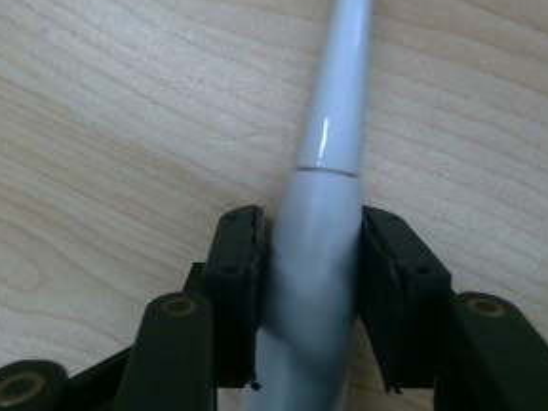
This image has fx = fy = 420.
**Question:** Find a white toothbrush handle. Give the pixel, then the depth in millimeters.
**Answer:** 314,261, 84 mm

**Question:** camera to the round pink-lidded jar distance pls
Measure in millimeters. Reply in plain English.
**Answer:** I can't answer that: there isn't a round pink-lidded jar in the photo.

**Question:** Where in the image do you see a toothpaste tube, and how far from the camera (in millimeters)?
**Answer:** I don't see a toothpaste tube.

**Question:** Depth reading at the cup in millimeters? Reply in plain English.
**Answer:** This photo doesn't show any cup.

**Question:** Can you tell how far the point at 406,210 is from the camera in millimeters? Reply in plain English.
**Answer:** The point at 406,210 sits about 111 mm away.

